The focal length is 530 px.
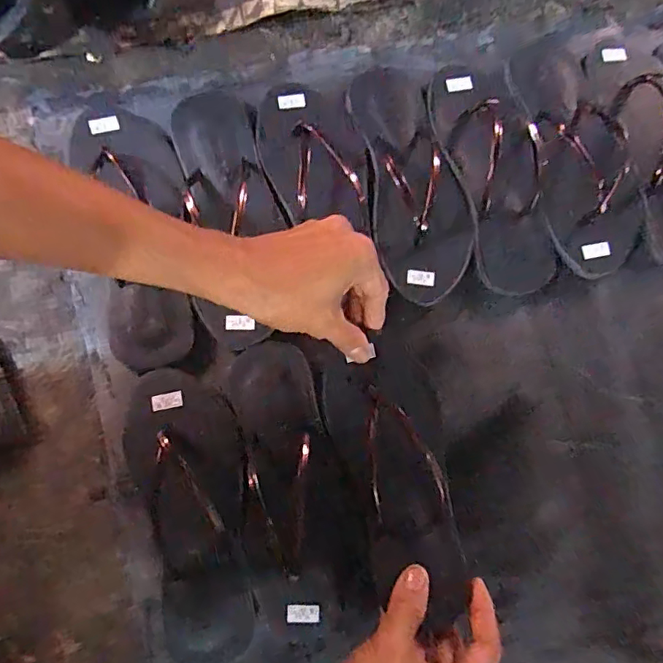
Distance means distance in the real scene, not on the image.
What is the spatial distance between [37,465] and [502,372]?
401mm

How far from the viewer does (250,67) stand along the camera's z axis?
51.0 cm

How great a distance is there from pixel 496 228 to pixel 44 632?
0.50 metres

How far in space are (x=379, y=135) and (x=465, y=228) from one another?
11.8 cm

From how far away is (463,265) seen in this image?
474 mm

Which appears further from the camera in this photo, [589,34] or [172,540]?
[589,34]

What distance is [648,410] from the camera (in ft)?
1.55

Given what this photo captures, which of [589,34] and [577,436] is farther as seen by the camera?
[589,34]

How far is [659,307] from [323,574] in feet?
1.24

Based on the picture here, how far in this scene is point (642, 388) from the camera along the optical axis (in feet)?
1.57

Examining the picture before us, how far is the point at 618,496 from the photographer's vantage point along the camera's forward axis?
1.493 ft

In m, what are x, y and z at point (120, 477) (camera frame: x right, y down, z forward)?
(-0.175, 0.121, 0.441)

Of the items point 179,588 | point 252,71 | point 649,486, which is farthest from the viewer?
point 252,71

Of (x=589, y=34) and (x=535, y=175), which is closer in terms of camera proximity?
(x=535, y=175)

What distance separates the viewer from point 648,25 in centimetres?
54.8

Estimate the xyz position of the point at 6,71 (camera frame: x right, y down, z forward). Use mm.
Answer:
(-304, -243, 499)

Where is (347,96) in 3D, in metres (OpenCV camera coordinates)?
(0.015, -0.221, 0.502)

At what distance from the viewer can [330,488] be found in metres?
0.43

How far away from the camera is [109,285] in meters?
0.46

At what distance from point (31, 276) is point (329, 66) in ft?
1.09

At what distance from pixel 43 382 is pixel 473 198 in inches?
15.97

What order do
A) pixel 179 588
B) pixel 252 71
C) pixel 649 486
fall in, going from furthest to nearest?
pixel 252 71
pixel 649 486
pixel 179 588

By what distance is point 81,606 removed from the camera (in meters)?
0.42
